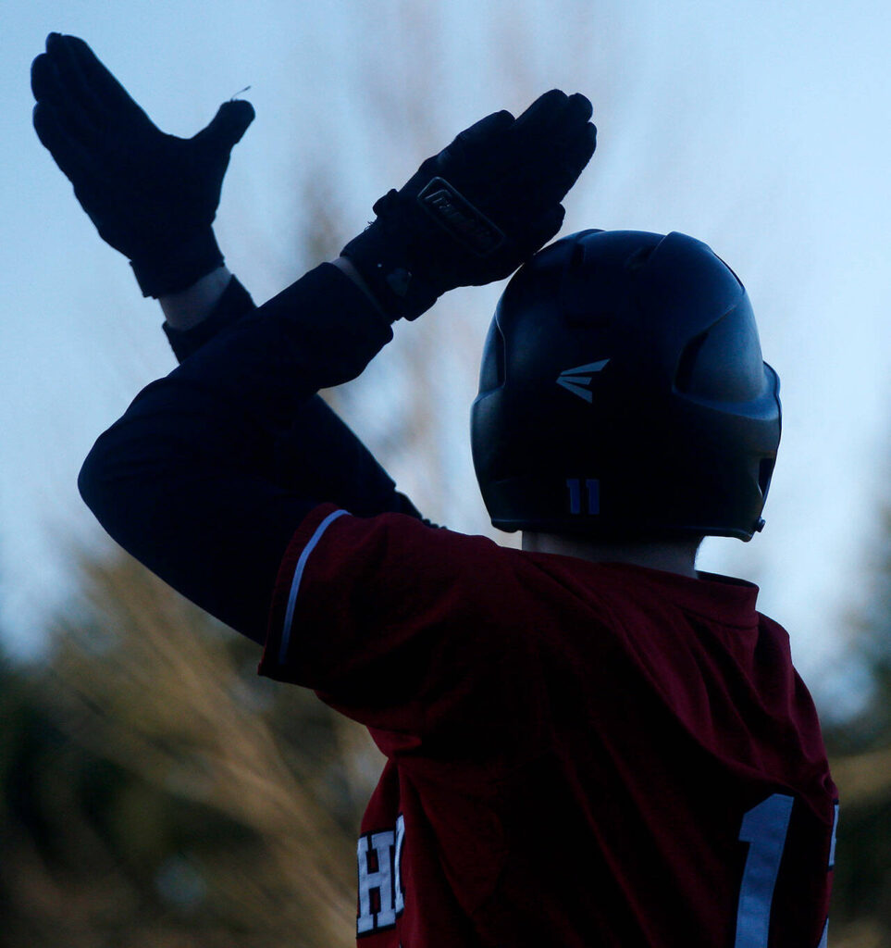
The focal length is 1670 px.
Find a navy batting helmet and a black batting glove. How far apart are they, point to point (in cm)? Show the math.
Navy batting helmet: at (624, 392), depth ≈ 121.0 cm
Black batting glove: at (133, 166), depth ≈ 122.3 cm
Offset across the image ≈ 39.4 cm
Depth offset = 122.3 − 121.0 = 1.3 cm
Distance = √(offset across the image² + depth offset²) = √(39.4² + 1.3²) = 39.4 cm
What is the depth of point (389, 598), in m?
1.012
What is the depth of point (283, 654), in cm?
101.1
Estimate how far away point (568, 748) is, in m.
1.049
